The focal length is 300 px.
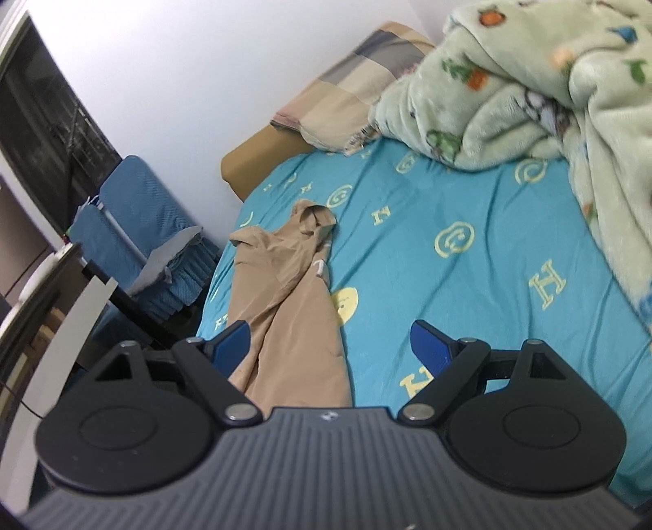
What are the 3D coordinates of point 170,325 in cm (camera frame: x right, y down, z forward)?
(-79.9, 36.0, 132.6)

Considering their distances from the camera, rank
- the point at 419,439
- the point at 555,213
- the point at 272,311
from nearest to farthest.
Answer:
1. the point at 419,439
2. the point at 555,213
3. the point at 272,311

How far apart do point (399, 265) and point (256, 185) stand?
3.092 feet

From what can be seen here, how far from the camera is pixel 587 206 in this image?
264 mm

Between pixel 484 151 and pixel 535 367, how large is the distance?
1.548 feet

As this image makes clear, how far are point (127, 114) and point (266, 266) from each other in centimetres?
124.0

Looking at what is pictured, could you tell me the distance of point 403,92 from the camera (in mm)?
586

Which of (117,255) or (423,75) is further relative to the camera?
(117,255)

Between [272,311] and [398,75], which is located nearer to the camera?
[272,311]

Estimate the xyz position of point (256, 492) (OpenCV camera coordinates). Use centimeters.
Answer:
(-1.2, 3.7, 3.5)

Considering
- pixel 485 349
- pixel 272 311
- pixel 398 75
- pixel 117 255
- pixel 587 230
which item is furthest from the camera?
pixel 117 255

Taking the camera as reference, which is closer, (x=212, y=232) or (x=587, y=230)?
(x=587, y=230)

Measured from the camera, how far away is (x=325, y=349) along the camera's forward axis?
1.180 ft

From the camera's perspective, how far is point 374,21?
1003 mm

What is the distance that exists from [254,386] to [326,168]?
69.4cm

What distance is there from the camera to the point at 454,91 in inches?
16.95

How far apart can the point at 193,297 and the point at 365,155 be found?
85.7 centimetres

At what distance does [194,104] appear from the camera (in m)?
1.140

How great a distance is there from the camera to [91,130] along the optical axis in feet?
3.822

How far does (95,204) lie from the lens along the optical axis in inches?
52.16

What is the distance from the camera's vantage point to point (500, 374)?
0.274ft

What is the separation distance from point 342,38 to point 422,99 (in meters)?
0.837

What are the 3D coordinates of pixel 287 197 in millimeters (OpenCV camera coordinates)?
(-130, -163, 882)
